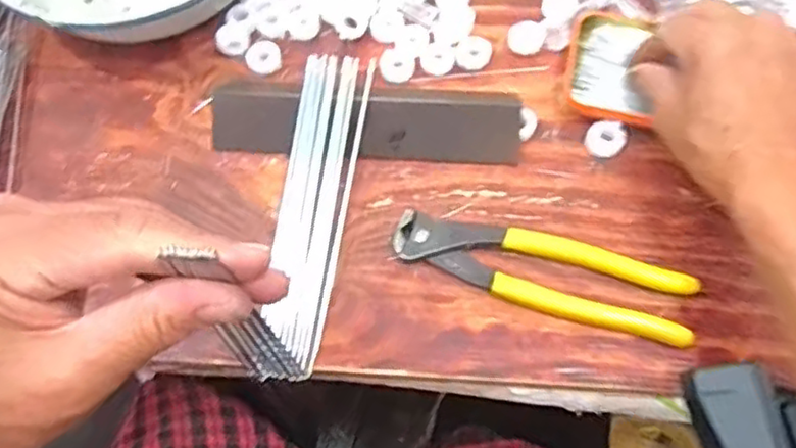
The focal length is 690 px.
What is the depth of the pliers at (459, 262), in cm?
39.4
